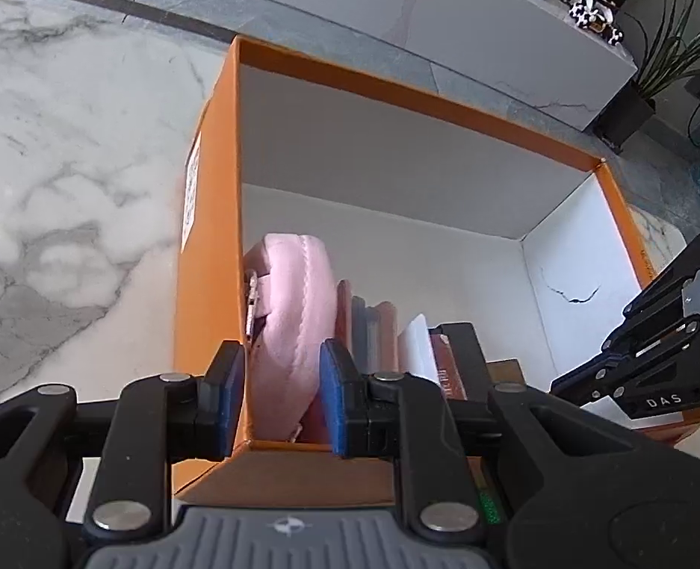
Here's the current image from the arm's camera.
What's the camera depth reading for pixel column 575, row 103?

1.618 m

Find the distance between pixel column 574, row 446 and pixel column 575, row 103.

1.780 m

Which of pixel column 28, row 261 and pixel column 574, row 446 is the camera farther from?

pixel column 28, row 261

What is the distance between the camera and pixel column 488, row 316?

0.422 m

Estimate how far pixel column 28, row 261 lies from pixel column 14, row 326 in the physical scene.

0.041 m

